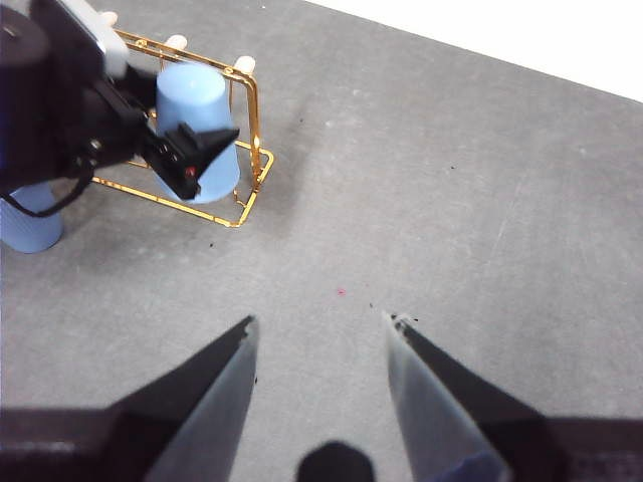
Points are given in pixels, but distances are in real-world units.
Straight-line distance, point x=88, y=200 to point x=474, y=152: 511 mm.
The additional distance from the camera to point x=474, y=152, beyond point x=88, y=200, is 132 mm.
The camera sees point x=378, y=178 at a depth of 606 mm.
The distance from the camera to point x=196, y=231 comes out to 523 mm.
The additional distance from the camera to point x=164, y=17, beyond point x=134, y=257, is 220 mm.
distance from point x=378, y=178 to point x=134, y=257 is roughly 316 mm
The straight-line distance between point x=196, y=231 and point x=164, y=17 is 404 mm.
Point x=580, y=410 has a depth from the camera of 473 mm.
